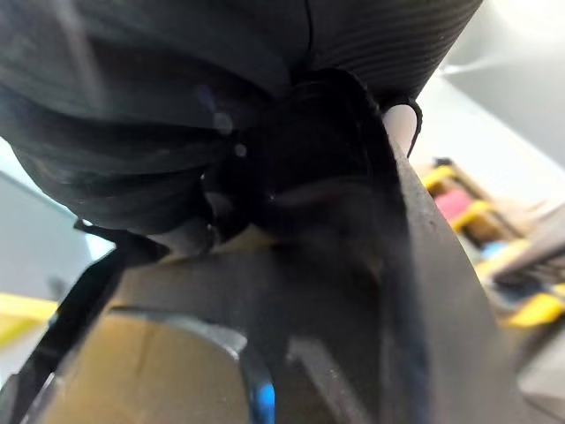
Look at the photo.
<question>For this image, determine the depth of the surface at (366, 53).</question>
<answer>80 millimetres</answer>
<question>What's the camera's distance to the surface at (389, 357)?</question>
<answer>81 millimetres</answer>
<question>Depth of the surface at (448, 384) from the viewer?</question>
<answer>75 millimetres</answer>
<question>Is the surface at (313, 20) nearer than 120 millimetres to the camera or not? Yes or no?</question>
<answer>yes</answer>
